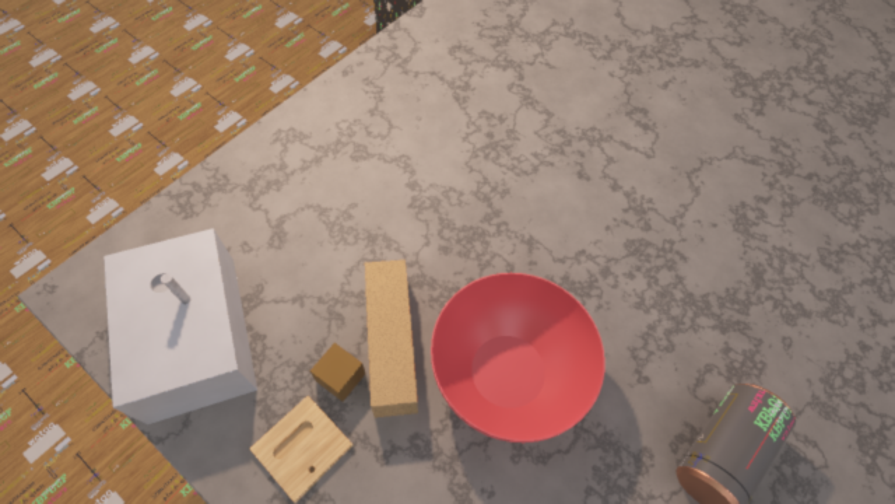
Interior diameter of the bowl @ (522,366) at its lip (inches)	6.9
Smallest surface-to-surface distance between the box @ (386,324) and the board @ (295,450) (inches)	1.4
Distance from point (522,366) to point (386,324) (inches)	6.4
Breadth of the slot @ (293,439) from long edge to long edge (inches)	0.6
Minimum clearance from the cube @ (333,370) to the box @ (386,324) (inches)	0.3
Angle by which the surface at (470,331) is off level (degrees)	41
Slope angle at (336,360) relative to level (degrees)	0
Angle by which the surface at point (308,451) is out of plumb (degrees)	90
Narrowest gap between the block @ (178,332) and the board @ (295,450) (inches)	1.8
